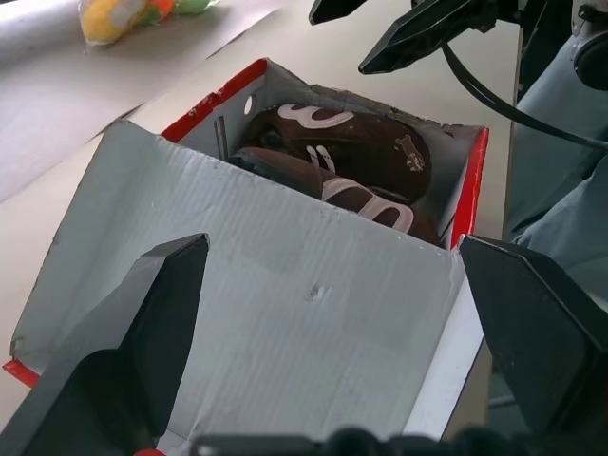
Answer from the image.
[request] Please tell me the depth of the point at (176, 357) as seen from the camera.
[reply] ~78 millimeters
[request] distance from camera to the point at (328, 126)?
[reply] ~238 millimeters
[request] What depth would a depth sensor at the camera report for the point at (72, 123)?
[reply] ~334 millimeters
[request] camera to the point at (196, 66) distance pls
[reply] ~423 millimeters
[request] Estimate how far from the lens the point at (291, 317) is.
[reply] ~160 millimeters
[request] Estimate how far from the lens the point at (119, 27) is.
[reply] ~390 millimeters
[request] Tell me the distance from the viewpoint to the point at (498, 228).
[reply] ~310 millimeters
